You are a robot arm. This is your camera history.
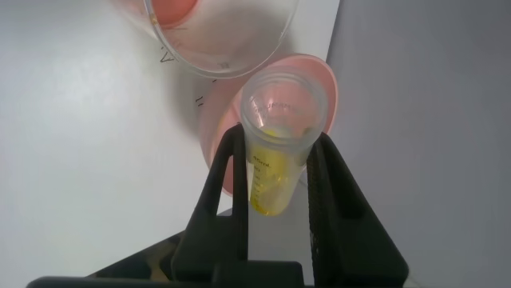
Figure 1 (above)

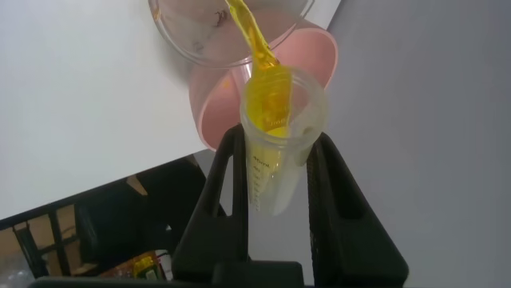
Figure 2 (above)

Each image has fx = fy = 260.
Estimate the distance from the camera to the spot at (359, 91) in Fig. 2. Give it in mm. Looks like 317 millimeters.
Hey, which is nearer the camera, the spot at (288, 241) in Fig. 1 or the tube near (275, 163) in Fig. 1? The tube near (275, 163) in Fig. 1, by the look of it.
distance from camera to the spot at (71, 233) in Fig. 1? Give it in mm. 248 millimeters, roughly.
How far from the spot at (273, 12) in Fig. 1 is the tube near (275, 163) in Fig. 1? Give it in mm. Best guess: 200 millimeters.
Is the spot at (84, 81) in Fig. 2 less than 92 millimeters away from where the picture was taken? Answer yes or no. no
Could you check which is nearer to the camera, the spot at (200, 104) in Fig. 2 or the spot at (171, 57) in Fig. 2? The spot at (200, 104) in Fig. 2, I think.
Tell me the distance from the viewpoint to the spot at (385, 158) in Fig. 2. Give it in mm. Approximately 314 millimeters.
